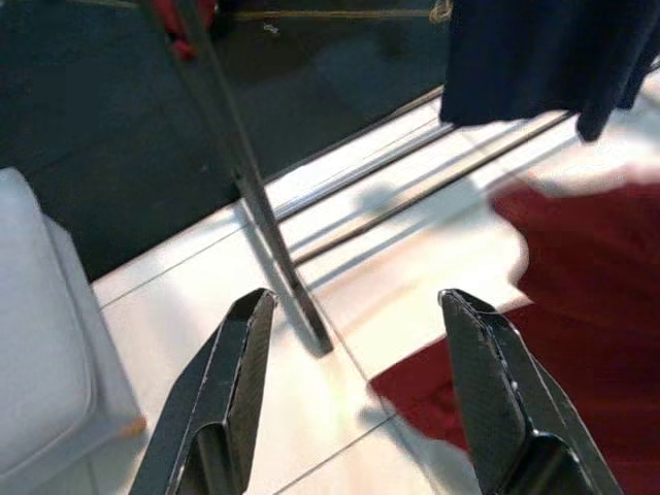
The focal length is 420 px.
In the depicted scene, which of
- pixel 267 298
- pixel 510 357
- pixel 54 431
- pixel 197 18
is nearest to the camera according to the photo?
pixel 510 357

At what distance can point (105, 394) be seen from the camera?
63.3cm

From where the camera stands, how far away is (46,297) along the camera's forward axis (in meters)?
0.61

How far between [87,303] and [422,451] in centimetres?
66.4

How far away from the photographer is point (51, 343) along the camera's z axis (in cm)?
57.0

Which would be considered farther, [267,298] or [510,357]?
[267,298]

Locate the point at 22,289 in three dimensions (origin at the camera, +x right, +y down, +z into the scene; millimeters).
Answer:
(-457, 71, 610)

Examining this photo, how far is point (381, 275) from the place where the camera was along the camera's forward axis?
0.89 meters

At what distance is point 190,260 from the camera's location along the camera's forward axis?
3.179 feet

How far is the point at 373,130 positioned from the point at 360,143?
0.177 feet

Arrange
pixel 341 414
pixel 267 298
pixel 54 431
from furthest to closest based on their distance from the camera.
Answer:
pixel 341 414, pixel 54 431, pixel 267 298

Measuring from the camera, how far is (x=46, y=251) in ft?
2.23

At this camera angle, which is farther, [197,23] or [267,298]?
[197,23]

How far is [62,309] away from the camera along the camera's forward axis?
0.62m

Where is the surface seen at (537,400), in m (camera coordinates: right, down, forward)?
(0.036, 0.027, 0.070)

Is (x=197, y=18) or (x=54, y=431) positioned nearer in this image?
(x=197, y=18)

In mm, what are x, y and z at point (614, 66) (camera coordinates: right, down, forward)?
(403, -249, 582)

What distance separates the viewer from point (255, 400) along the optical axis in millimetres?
86

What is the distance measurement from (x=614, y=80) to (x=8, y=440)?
3.087 feet

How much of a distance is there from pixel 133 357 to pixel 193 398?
2.994 ft

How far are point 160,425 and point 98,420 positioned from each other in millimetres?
652

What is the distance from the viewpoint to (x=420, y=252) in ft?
3.00

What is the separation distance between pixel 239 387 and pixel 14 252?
2.438 feet
